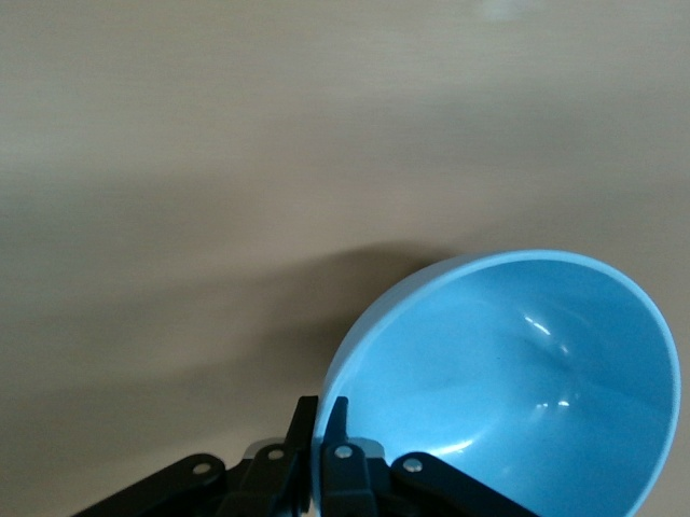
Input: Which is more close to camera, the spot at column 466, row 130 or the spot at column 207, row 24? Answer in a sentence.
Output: Between the spot at column 466, row 130 and the spot at column 207, row 24, the lens is nearest to the spot at column 207, row 24.
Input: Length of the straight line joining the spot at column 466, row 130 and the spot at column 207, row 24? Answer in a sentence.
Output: distance from the spot at column 466, row 130 to the spot at column 207, row 24 is roughly 108 millimeters
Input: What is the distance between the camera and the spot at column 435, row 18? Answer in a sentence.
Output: The distance from the camera to the spot at column 435, row 18 comes out to 162 millimeters.
